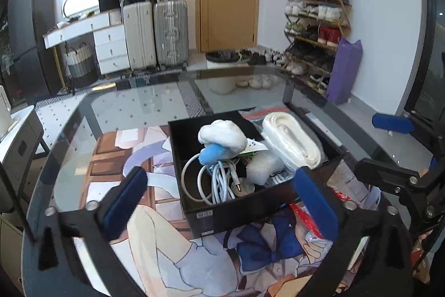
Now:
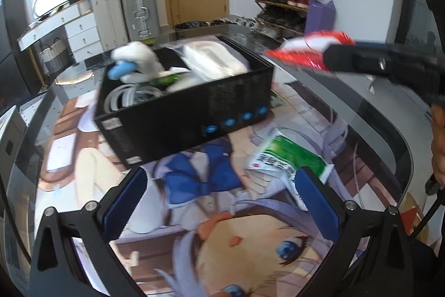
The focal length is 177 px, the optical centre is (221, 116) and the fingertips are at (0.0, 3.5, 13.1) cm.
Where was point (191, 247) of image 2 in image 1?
out of view
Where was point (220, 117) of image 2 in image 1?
[294, 197]
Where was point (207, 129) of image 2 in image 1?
[279, 206]
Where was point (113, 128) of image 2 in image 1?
[204, 216]
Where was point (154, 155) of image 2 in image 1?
[227, 228]
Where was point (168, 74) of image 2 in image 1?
[248, 151]
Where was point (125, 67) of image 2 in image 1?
[217, 153]
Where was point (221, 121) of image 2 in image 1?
[293, 199]
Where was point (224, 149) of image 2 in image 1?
[289, 221]
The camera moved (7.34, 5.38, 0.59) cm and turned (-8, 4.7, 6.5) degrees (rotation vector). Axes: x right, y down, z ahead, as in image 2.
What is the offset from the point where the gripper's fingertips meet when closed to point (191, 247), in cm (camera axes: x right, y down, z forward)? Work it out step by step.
In image 1: out of view, so can't triangulate
Depth ~ 11.1 cm
Right of the camera ~ -2.4 cm
Down from the camera ~ 10.5 cm
From the fingertips = (right, down, depth) - fingertips = (-2.4, 10.5, 11.1) - (0.0, 3.5, 13.1) = (-2.4, 7.0, -2.0) cm
Between the fingers? no
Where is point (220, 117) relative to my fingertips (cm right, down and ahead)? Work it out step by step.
In image 1: (294, 197)
Lens distortion: too large to triangulate
Depth ~ 17.8 cm
Right of the camera = (x - centre x) * depth / focal length = (220 - 221) * 17.8 / 177 = -0.1 cm
Down from the camera = (y - centre y) * depth / focal length = (117 - 116) * 17.8 / 177 = 0.1 cm
From the fingertips = (right, down, depth) - fingertips = (-0.1, 0.1, 17.8) - (0.0, 3.5, 13.1) = (-0.1, -3.4, 4.7) cm
Between the fingers? no
